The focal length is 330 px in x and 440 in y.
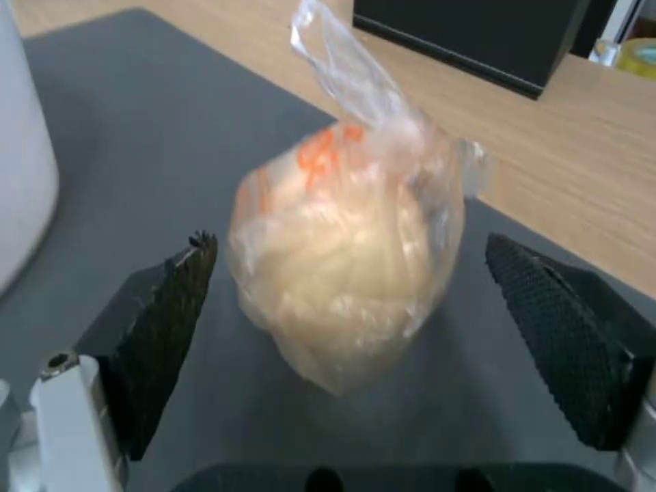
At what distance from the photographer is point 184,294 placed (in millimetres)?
100

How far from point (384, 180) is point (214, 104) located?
0.187m

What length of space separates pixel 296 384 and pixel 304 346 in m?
0.030

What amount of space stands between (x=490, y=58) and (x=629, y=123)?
0.370 feet

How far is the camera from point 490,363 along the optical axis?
0.464ft

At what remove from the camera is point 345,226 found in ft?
0.353

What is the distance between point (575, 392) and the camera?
8.2 cm

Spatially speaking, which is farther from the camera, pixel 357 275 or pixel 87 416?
pixel 357 275

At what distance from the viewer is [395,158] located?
0.388 ft

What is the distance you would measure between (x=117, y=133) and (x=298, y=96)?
0.130 metres

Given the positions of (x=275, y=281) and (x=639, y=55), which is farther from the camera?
(x=639, y=55)

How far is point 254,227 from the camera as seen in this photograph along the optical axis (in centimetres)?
11.2

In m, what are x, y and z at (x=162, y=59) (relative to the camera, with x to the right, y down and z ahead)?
(-0.149, -0.126, 0.296)

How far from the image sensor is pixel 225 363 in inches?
5.48

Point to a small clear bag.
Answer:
(348,253)

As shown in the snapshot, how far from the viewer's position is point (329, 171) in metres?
0.116

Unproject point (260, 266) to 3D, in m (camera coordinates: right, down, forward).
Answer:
(-0.023, 0.005, 0.110)

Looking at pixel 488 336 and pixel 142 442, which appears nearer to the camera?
pixel 142 442
